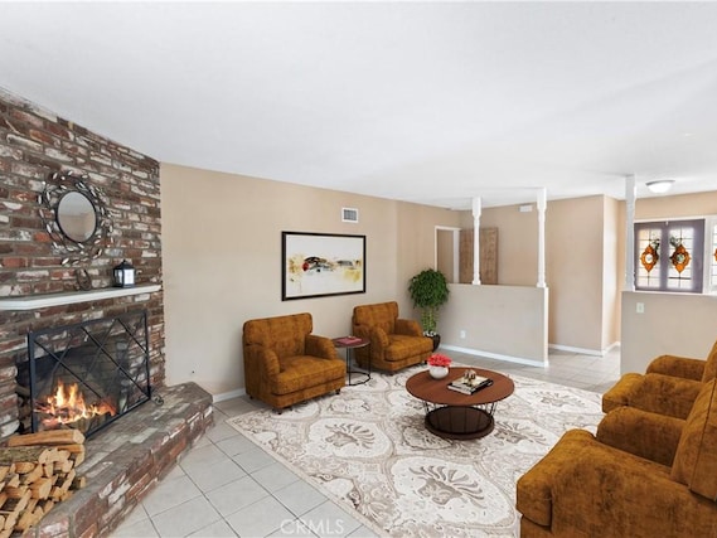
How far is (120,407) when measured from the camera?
3.10m

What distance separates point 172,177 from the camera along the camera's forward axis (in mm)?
3900

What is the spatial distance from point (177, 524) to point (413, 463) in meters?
1.66

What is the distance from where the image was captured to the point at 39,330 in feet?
7.83

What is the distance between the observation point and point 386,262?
19.9 feet

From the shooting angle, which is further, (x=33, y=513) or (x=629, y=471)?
(x=33, y=513)

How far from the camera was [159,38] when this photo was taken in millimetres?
1680

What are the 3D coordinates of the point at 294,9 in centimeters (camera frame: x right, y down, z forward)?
(-25, -104, 147)

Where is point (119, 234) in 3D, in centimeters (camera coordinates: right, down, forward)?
(-206, -29, 323)

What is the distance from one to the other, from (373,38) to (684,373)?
3.64m

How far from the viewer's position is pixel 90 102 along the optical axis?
2.41 meters

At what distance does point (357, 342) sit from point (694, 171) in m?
4.51

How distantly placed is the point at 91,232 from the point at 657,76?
3.91 meters

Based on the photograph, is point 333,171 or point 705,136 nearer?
point 705,136

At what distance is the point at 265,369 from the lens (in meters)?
3.90

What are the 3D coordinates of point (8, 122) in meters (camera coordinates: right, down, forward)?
(-2.09, -0.88, 2.27)

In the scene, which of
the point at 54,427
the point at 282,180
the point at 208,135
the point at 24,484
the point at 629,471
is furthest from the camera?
the point at 282,180

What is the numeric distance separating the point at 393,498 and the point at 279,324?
250 cm

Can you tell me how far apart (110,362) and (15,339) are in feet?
2.99

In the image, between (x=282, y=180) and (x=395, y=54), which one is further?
(x=282, y=180)

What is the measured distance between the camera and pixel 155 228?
3.74 meters

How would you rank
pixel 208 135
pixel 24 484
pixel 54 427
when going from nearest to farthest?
pixel 24 484
pixel 54 427
pixel 208 135

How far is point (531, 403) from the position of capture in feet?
12.9
